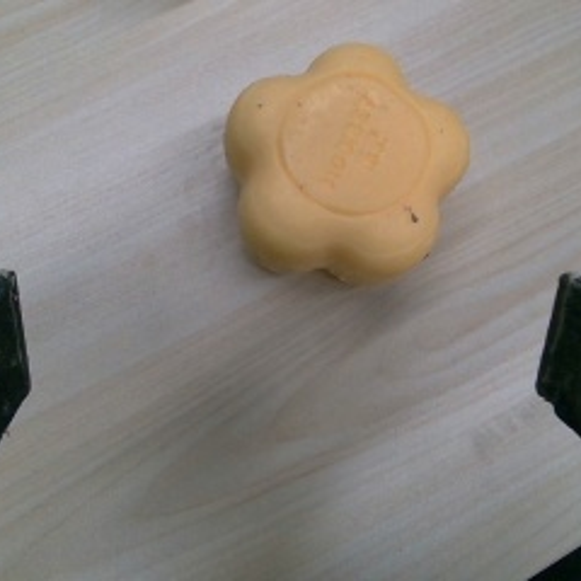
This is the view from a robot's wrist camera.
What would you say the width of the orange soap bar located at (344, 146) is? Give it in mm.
59 millimeters

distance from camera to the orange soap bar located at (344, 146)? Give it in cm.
13.0 centimeters

